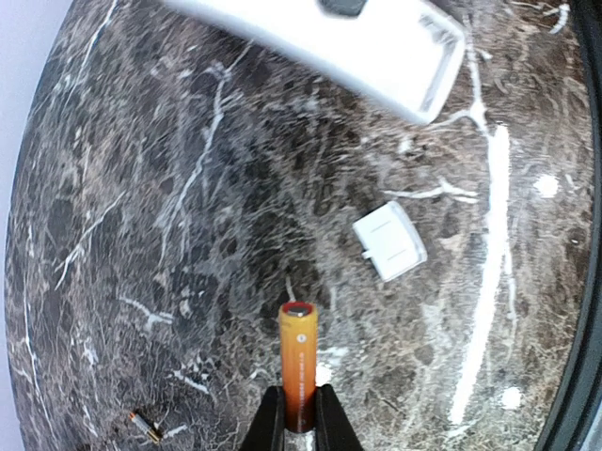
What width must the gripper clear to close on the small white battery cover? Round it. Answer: Around 0.04 metres across.
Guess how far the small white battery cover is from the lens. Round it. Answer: 0.22 metres from the camera.
